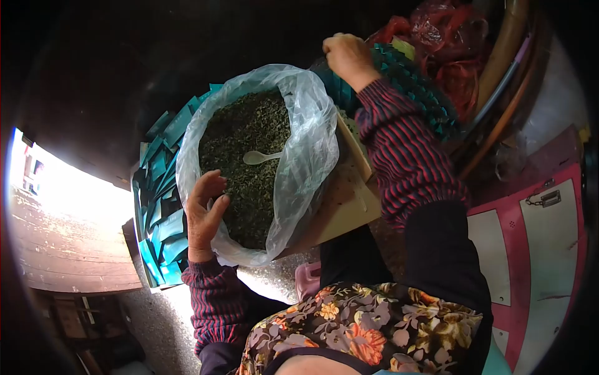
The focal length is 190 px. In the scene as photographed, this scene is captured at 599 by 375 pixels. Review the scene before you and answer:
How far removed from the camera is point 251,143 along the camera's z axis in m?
0.443

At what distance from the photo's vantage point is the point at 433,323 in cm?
10.1

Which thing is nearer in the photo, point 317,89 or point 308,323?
point 308,323

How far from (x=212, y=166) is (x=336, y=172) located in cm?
28.9

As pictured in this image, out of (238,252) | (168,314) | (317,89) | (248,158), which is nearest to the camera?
(317,89)

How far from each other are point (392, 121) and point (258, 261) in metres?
0.325

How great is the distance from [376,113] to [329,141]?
11.0 cm

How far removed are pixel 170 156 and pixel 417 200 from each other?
2.015ft

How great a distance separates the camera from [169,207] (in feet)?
1.249

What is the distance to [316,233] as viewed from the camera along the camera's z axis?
0.394 metres

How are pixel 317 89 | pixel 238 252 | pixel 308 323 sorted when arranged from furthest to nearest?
1. pixel 238 252
2. pixel 317 89
3. pixel 308 323

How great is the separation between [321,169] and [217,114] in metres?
0.296

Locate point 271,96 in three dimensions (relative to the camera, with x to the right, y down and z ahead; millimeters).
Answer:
(-73, -197, 388)

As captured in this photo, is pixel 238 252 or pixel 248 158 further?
pixel 248 158

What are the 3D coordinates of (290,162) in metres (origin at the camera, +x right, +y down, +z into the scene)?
(-0.025, -0.041, 0.344)

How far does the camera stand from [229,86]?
1.120 ft

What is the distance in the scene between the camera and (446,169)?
0.193 m

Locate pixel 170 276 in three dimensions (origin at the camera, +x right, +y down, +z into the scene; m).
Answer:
(-0.349, 0.238, 0.366)

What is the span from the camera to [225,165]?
0.429 m

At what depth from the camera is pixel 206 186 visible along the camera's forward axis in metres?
0.300

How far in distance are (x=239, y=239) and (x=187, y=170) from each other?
18.3 centimetres

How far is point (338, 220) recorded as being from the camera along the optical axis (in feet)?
1.329
